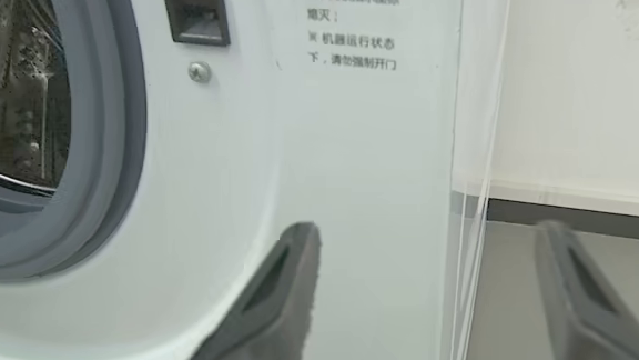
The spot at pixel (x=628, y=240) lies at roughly 81 centimetres from the camera.
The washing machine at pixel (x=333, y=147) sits 20 centimetres from the camera.
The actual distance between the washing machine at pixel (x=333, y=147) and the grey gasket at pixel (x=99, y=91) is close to 11 centimetres.
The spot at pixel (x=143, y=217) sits 29 centimetres from the camera.
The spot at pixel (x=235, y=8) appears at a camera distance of 21 centimetres.
